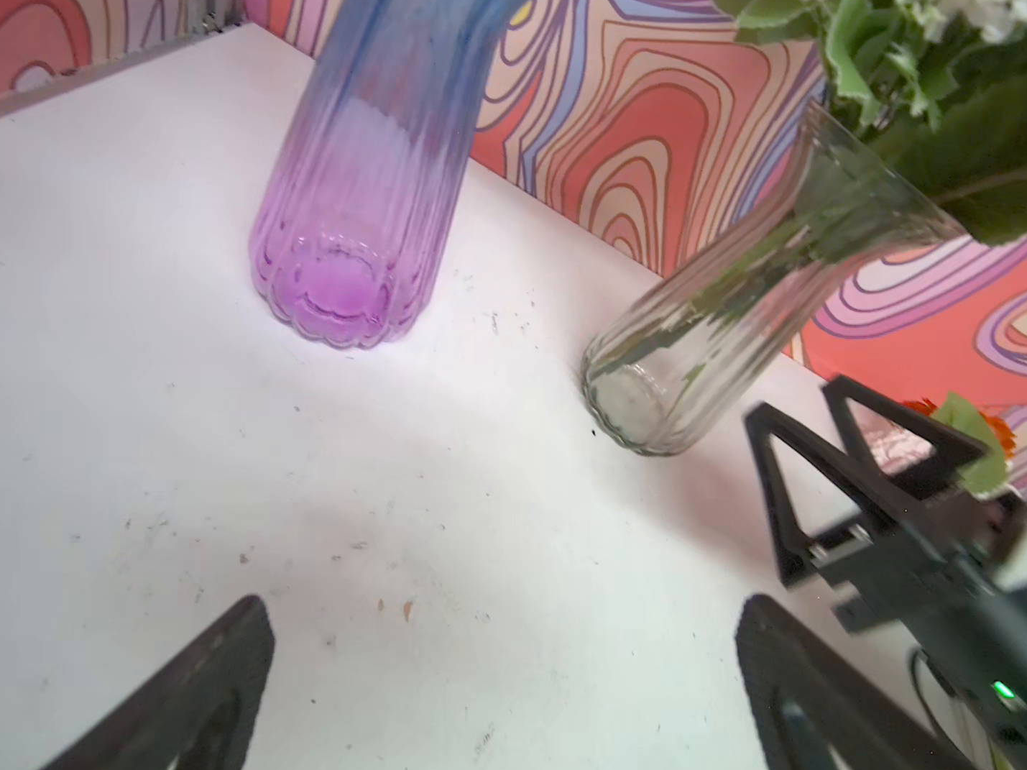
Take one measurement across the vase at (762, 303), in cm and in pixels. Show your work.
Real size: about 20.7 cm
Edges: (631, 448), (886, 167)
Size in the image = sqrt((886 - 631)^2 + (448 - 167)^2) = 379 px
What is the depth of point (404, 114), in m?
0.198
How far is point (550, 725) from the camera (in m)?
0.218
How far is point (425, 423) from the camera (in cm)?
28.3
